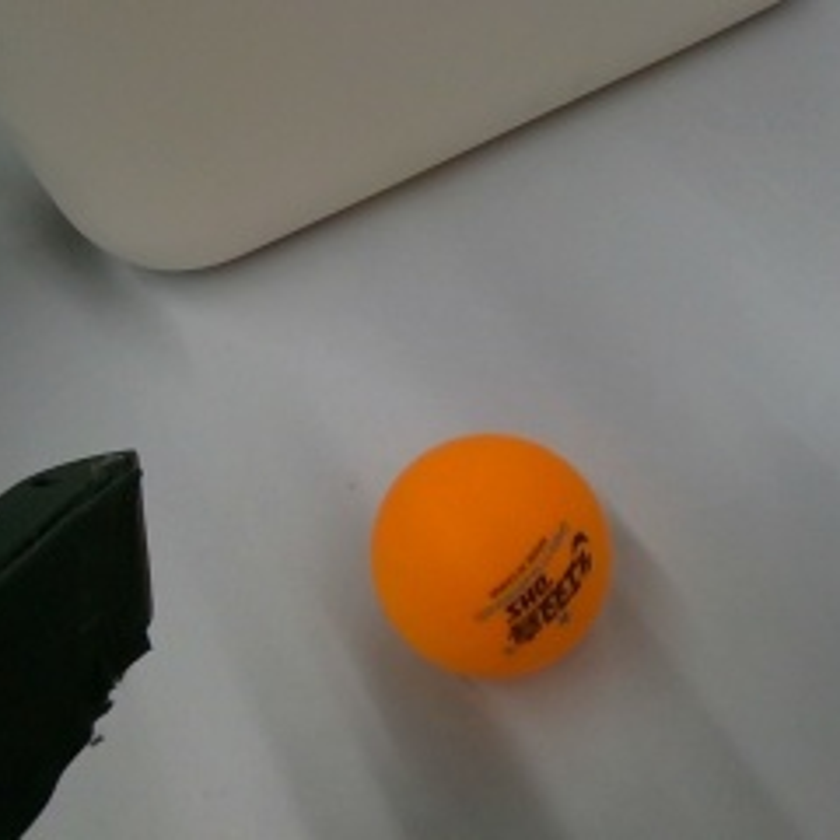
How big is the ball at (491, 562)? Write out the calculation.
True size: about 3.8 cm
Opposite edges: (491, 435), (491, 677)
Size in pixels = 677 - 435 = 242 px
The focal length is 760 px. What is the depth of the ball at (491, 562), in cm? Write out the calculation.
Distance = focal length * true size / size in pixels = 760 * 3.8 / 242 = 11.9 cm
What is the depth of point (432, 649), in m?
0.118
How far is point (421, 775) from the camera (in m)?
0.130
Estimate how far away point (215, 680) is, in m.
0.142
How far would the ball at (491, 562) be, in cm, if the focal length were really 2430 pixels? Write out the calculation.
Distance = focal length * true size / size in pixels = 2430 * 3.8 / 242 = 38.2 cm
